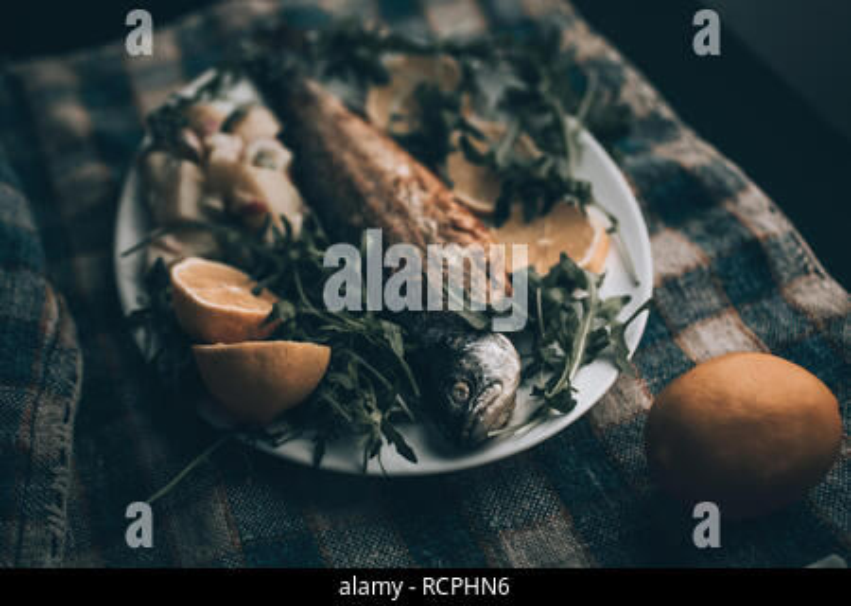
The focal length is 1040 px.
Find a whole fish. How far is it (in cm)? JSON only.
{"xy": [407, 216], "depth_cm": 52.4}
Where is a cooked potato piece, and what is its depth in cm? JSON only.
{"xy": [261, 194], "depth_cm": 54.4}
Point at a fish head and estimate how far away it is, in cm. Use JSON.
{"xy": [475, 387], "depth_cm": 46.4}
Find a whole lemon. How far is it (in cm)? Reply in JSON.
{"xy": [744, 434], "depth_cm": 43.3}
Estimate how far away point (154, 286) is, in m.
0.526
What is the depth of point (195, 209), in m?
0.549
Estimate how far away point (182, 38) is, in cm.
68.9
